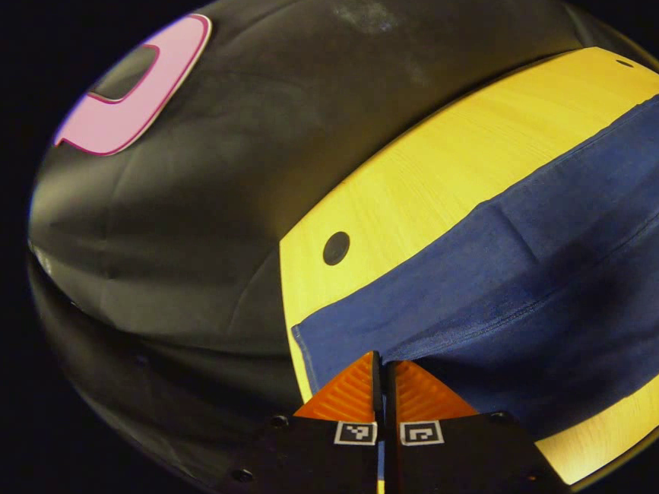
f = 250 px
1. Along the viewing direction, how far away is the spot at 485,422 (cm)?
Its depth is about 4.9 cm.
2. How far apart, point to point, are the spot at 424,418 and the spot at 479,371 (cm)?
Best guess: 9.5 cm.
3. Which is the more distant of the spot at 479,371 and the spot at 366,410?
Farther: the spot at 479,371
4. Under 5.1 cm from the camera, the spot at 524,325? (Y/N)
N.
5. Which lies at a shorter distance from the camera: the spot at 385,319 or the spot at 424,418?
the spot at 424,418
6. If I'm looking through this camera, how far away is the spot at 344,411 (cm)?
Around 7.9 cm.
